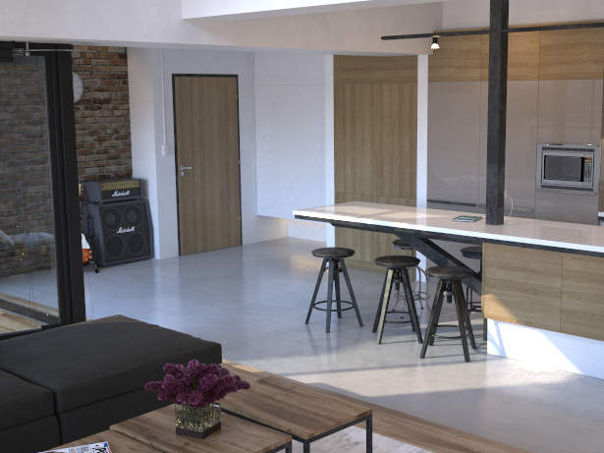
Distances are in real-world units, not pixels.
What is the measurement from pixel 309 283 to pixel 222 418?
5.14 metres

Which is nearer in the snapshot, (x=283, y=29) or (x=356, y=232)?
(x=283, y=29)

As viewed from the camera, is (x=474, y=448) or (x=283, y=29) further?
(x=283, y=29)

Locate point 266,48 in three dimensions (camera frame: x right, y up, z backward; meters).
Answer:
(-0.28, 1.43, -7.04)

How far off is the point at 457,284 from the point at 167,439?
324 centimetres

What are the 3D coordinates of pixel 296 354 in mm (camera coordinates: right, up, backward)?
(-42, -940, -6408)

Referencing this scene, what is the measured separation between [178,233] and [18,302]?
13.6ft

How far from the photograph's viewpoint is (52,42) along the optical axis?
19.8ft

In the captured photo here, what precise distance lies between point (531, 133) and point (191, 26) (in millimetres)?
3251

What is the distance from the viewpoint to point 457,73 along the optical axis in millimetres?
8206

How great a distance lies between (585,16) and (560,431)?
13.2ft

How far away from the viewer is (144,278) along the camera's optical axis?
9.14m

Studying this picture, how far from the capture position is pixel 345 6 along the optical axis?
537 cm

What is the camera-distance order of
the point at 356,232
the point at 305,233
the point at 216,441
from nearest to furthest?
the point at 216,441, the point at 356,232, the point at 305,233

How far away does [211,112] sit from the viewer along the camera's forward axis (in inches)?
413

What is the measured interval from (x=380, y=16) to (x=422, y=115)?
1.21 meters

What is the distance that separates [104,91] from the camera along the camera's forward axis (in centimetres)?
997

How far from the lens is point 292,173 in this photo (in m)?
10.7

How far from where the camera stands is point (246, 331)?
7040mm

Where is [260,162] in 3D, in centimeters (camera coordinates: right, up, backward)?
(-52, 81, -1104)

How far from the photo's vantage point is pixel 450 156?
8.37m

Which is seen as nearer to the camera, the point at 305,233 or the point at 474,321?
the point at 474,321

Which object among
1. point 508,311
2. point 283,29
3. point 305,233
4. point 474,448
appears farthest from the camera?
point 305,233
